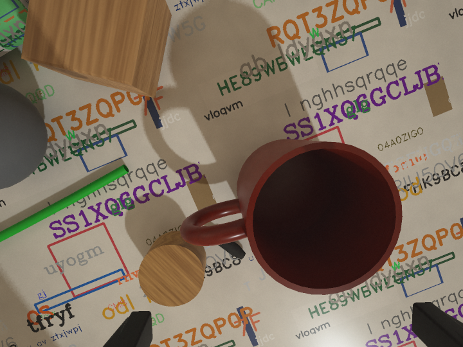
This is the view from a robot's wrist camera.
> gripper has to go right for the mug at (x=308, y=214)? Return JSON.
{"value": true}
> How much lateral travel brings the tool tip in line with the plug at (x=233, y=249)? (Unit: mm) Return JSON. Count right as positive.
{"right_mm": -15}
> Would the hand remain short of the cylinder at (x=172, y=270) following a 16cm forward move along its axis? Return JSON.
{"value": false}
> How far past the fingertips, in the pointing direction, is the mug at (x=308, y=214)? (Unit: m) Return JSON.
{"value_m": 0.114}
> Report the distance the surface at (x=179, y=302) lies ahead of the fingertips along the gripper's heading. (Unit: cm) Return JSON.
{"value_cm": 8.9}
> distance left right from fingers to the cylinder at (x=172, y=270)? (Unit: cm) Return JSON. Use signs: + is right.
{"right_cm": -5.6}
